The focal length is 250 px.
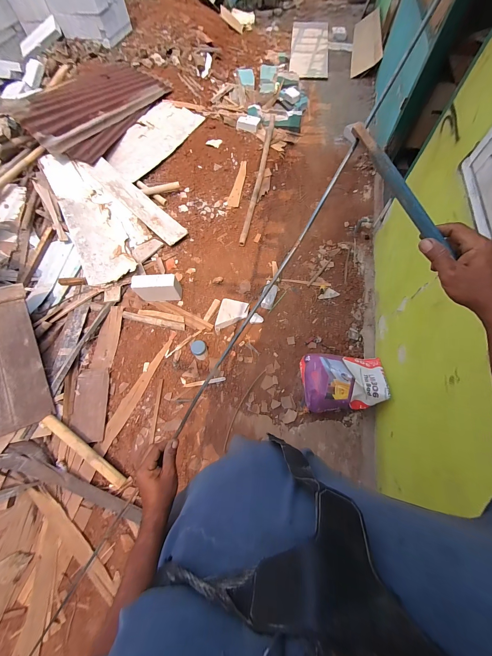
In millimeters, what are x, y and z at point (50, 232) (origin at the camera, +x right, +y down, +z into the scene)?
(-1518, -742, 1910)

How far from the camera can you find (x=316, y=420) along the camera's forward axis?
143.3 cm

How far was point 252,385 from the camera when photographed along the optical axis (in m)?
1.549

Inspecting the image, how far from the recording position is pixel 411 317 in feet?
4.019

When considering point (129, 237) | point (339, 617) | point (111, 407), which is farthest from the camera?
point (129, 237)

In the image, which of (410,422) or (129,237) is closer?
(410,422)

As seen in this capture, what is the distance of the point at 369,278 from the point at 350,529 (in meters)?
1.917

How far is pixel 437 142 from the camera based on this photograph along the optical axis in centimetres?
133.5

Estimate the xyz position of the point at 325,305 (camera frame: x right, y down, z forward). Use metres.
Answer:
(0.573, -0.164, 1.787)

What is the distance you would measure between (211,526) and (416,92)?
115.77 inches

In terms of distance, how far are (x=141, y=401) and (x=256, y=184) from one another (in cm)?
205.4

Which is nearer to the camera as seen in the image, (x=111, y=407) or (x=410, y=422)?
(x=410, y=422)

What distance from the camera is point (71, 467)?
4.314 feet

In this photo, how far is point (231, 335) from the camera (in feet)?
5.485

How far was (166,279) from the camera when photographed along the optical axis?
1.628m

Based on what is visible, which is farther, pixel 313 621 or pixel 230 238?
pixel 230 238

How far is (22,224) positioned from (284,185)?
2192 mm

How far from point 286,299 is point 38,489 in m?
1.809

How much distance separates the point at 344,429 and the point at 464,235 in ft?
4.162

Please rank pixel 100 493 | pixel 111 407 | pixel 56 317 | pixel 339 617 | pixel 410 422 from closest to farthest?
1. pixel 339 617
2. pixel 410 422
3. pixel 100 493
4. pixel 111 407
5. pixel 56 317

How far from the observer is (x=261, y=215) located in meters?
2.120

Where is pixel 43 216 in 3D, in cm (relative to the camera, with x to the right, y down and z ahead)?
(-160.6, -88.1, 195.3)

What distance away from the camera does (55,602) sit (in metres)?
1.107
